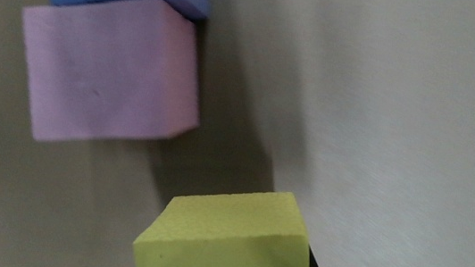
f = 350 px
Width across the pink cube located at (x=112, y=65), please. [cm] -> 5.7 centimetres
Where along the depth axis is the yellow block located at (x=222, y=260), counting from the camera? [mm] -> 115 millimetres
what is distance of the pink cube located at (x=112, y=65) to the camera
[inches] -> 5.8 inches
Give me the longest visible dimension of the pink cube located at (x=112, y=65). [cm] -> 8.1 centimetres
